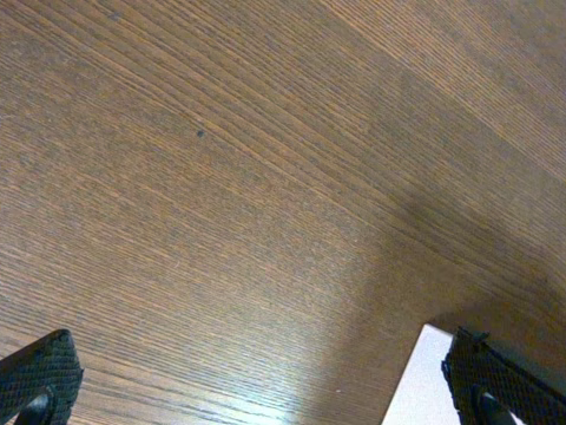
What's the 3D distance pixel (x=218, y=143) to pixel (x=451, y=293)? In the real scene, pixel (x=218, y=143) and pixel (x=451, y=293) are separated by 20.0 cm, point to point.
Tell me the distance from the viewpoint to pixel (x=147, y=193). Pixel (x=147, y=193) lies at roughly 21.3 cm from the camera.
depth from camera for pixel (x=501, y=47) The camera is separated from pixel (x=501, y=47) by 28.5 cm.
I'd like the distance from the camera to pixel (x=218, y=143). In camera coordinates, pixel (x=218, y=143) has a depth of 22.4 cm.
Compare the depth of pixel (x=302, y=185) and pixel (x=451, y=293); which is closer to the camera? Of pixel (x=302, y=185) and pixel (x=451, y=293), the lower depth value goes to pixel (x=302, y=185).
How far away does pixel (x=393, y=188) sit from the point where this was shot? The depth of pixel (x=393, y=188) is 26.4 cm.
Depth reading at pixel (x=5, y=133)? The camera sees pixel (x=5, y=133) at a depth of 18.9 cm.
